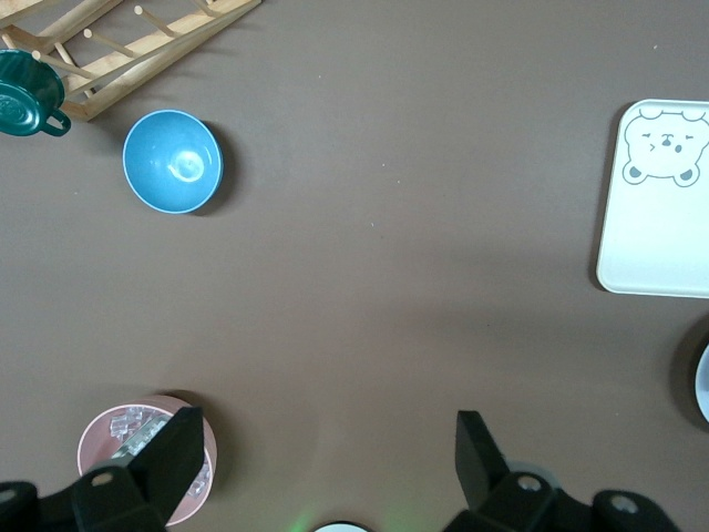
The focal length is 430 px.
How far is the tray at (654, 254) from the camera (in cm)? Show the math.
Real size: about 27.1 cm
Opposite edges: (653, 100), (653, 294)
Size in pixels = 294 - 100 = 194 px
Distance = focal length * real size / size in pixels = 430 * 27.1 / 194 = 60.1 cm
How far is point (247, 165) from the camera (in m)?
0.621
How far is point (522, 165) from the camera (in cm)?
60.4
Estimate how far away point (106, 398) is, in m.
0.698
